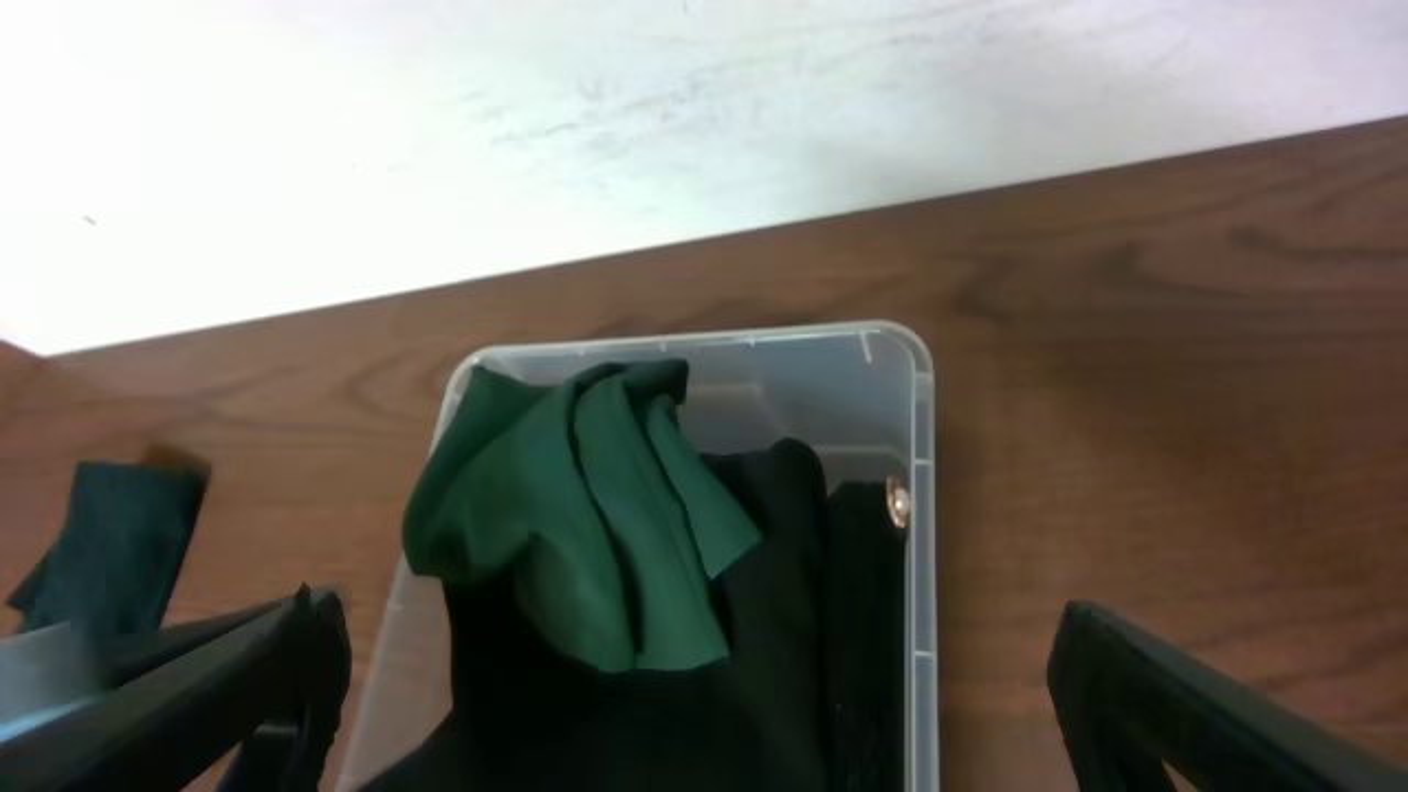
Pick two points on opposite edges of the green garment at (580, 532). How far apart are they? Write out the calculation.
True size ≈ 13.8 cm
Opposite edges: (580, 375), (580, 661)
Size in pixels = 661 - 375 = 286 px
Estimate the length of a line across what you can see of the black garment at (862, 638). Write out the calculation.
True size ≈ 3.4 cm
Opposite edges: (823, 638), (903, 638)
Size in pixels = 903 - 823 = 80 px
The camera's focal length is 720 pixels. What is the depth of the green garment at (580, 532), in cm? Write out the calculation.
Distance = focal length · true size / size in pixels = 720 · 13.8 / 286 = 34.7 cm
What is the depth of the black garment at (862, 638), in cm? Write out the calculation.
Distance = focal length · true size / size in pixels = 720 · 3.4 / 80 = 30.6 cm
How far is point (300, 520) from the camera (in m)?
0.602
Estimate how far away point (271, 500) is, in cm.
62.5
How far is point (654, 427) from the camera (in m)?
0.337
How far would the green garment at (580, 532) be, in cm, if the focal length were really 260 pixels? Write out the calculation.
Distance = focal length · true size / size in pixels = 260 · 13.8 / 286 = 12.5 cm
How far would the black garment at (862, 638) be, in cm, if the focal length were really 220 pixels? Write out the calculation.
Distance = focal length · true size / size in pixels = 220 · 3.4 / 80 = 9.3 cm
